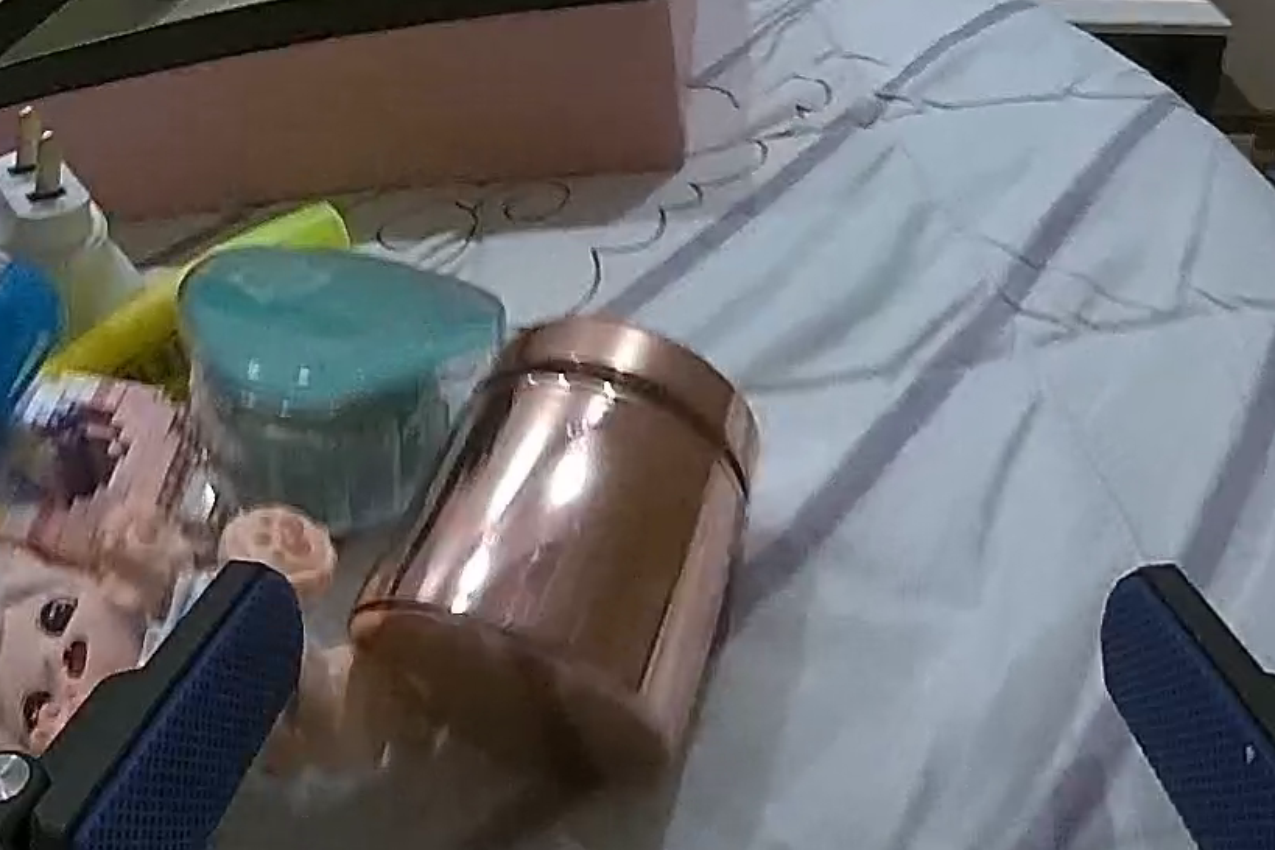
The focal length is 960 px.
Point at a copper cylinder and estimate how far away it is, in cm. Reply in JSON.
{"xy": [545, 607], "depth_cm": 10.9}
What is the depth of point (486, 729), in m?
0.122
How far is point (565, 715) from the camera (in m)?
0.112
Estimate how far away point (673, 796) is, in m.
0.117
